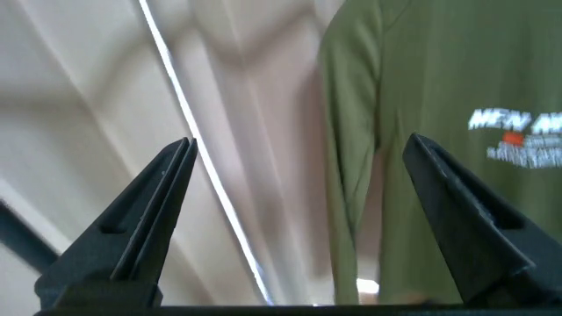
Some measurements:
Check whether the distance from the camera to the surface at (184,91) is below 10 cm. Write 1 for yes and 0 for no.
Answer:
0
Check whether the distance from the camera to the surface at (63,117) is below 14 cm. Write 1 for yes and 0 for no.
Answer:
0
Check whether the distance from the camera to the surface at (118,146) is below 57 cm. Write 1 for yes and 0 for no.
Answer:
1
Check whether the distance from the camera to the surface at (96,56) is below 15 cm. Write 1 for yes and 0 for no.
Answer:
0
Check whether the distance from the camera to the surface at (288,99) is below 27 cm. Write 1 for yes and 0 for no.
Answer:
0
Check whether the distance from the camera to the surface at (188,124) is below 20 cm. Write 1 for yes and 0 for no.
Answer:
0
